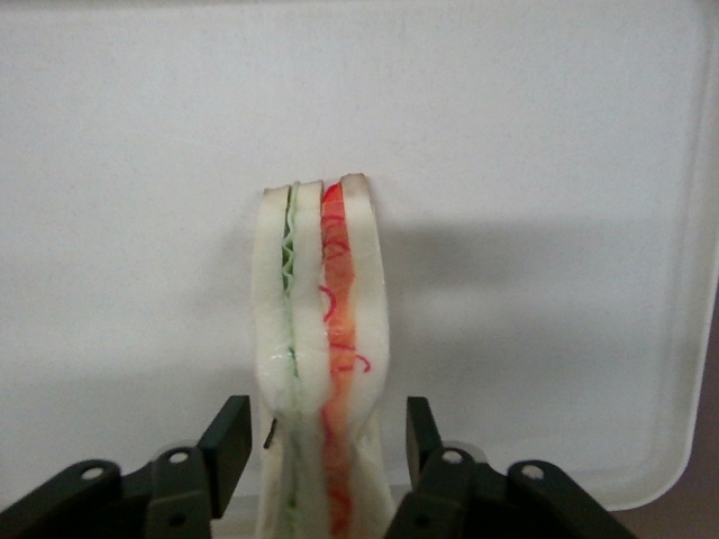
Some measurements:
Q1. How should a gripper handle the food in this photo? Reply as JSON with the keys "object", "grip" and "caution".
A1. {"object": "sandwich", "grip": "close gently on the two outer sides", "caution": "avoid squeezing hard, as the soft bread and fillings could be crushed"}

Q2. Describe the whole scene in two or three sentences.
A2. A sandwich with white bread and green and red-orange fillings sits over a pale tray with rounded corners. Two black gripper fingers reach in from the bottom of the view, one on each side of it. Soft shadows fall across the tray, and a bit of brownish surface shows at the lower right.

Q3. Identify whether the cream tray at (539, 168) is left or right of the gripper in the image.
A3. Right.

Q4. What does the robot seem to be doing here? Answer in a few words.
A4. Picking up or placing food

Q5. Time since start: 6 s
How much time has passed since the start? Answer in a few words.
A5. 6 s

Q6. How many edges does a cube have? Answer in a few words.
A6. Twelve edges

